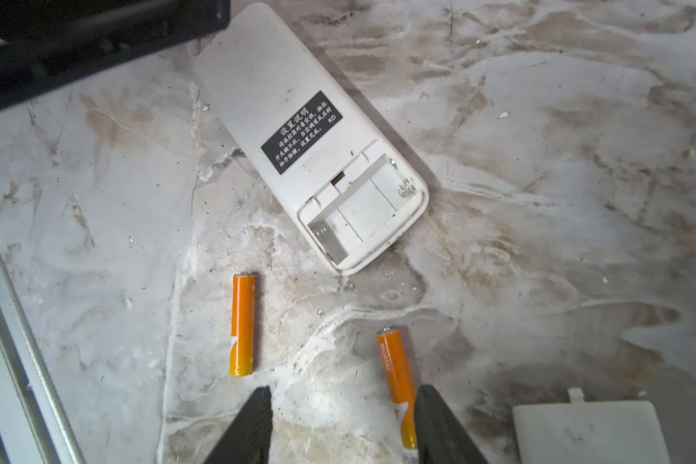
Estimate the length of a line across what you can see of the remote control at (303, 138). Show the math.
True size ≈ 5.2 cm
Edge pixels: (260, 176), (350, 98)
Size in the image = √((350 - 260)² + (176 - 98)²) = 119 px
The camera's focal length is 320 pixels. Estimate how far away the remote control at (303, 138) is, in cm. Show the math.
Depth = focal length × true size / size in the image = 320 × 5.2 / 119 = 14.0 cm
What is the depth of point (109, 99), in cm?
19.5
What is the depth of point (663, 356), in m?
0.120
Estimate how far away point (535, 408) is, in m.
0.124
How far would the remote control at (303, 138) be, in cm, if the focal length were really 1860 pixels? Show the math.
Depth = focal length × true size / size in the image = 1860 × 5.2 / 119 = 81.3 cm
